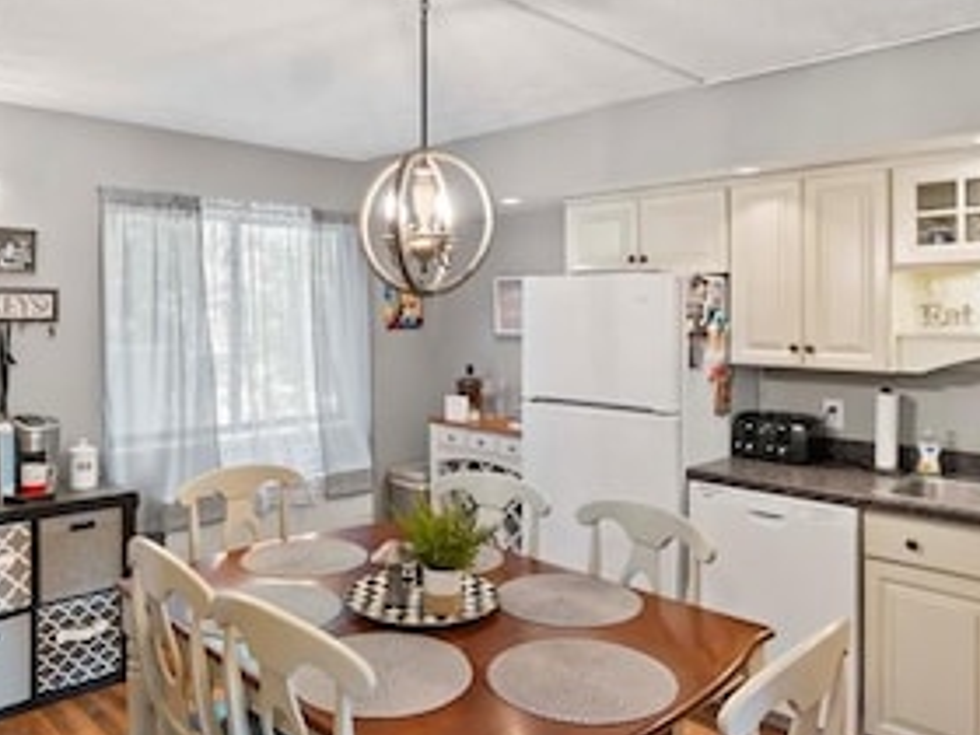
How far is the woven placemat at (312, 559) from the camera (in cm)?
255.5
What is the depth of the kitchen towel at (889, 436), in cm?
311.7
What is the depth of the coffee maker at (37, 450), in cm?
337.1
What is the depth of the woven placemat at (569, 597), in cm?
222.5
